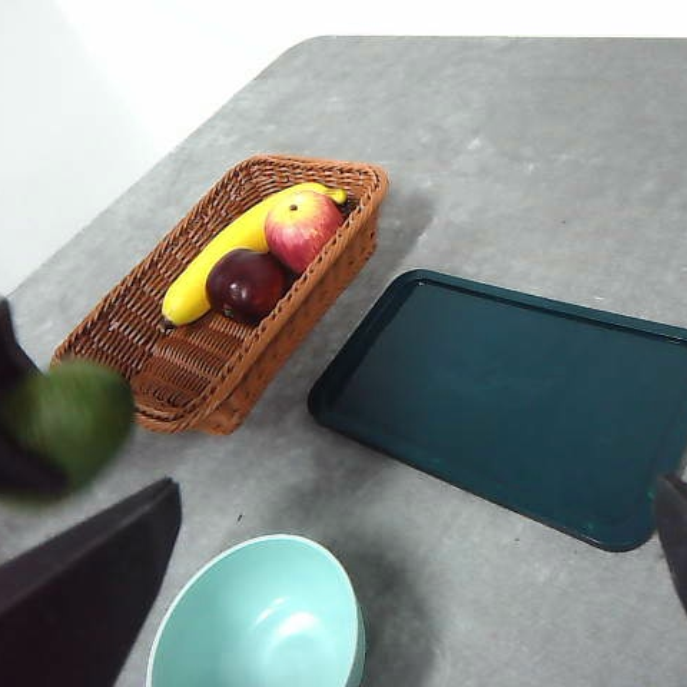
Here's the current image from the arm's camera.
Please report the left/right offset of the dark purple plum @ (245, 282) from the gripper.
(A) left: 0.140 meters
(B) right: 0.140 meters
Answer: A
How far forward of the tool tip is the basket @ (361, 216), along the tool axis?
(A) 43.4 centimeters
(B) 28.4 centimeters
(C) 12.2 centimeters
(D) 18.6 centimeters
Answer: A
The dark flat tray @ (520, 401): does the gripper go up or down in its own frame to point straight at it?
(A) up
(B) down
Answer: B
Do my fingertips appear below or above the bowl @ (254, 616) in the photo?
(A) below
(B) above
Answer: B
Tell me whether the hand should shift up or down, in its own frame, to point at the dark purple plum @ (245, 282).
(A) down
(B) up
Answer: A
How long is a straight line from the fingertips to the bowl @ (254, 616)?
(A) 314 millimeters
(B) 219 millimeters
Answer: A
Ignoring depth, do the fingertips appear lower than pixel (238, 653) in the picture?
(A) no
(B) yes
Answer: A
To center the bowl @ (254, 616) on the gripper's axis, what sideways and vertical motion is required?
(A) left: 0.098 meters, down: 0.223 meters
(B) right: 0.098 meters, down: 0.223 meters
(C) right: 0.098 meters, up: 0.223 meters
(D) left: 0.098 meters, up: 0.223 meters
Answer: A
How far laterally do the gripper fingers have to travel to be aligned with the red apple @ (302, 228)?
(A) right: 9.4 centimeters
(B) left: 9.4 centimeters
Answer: B
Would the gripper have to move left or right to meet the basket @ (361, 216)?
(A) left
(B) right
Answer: A
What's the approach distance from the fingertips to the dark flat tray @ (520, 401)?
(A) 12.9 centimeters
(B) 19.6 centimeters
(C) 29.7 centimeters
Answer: C
